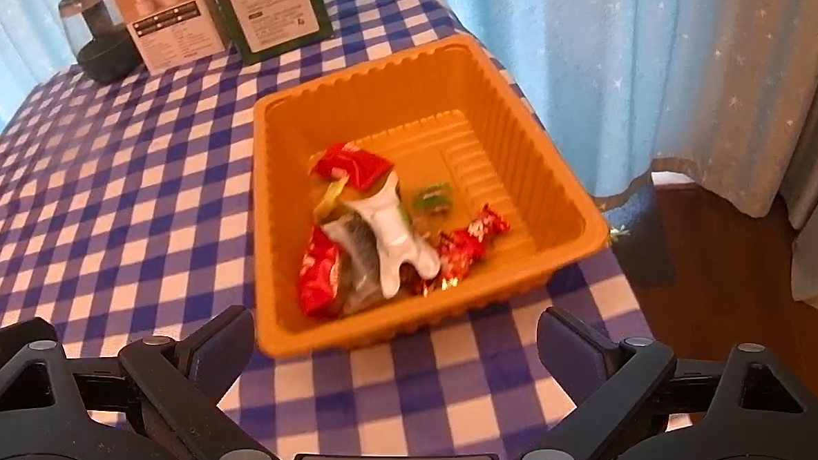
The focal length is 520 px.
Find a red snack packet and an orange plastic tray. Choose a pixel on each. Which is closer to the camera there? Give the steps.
Red snack packet: at (326, 265), depth ≈ 33.8 cm
Orange plastic tray: at (433, 109), depth ≈ 49.5 cm
Compare the depths: 33.8 < 49.5
Closer to the camera: red snack packet
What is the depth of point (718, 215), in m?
1.205
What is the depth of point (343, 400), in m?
0.320
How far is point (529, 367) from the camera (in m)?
0.307
